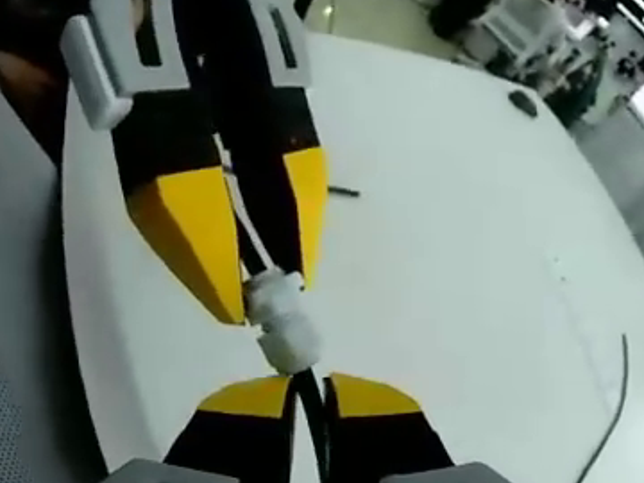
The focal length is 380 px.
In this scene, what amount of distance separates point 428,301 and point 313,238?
27.0 centimetres

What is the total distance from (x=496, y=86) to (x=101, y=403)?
3.225 feet

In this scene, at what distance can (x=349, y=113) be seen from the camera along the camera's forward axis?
0.471 metres

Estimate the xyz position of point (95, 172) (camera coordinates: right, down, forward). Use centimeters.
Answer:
(-19.3, -5.4, 27.8)

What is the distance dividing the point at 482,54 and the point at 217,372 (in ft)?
11.021

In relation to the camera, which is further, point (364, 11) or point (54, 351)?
point (364, 11)

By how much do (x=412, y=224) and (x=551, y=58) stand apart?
341.8 cm

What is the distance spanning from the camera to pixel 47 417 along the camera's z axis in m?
0.180

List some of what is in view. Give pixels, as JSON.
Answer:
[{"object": "black cable", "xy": [319, 439]}, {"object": "cable gland", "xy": [285, 317]}]

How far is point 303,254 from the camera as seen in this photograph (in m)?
0.124

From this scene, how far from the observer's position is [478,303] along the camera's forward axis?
0.397 meters

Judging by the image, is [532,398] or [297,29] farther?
[532,398]

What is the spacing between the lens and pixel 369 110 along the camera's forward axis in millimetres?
496

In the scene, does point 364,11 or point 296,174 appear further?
point 364,11

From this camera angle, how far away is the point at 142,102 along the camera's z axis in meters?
0.082

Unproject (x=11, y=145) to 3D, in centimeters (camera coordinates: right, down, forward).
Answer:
(-22.6, -6.2, 20.1)

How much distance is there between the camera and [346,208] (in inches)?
15.05

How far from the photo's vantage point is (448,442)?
295 millimetres
